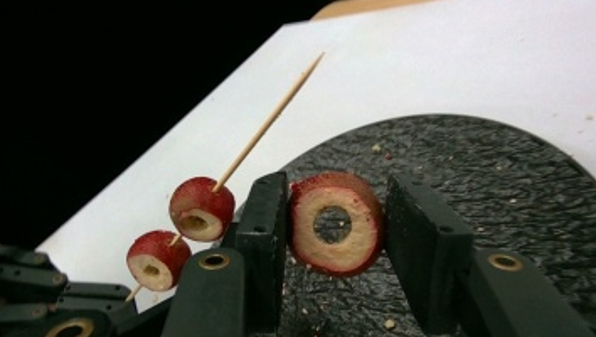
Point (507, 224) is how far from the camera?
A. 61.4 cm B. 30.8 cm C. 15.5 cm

C

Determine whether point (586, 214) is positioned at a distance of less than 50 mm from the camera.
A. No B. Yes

A

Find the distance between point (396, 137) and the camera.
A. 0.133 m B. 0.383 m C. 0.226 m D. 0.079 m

C

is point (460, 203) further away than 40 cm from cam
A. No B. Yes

A

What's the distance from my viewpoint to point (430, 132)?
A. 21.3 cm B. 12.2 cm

A

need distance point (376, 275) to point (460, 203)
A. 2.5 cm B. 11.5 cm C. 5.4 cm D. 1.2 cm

C

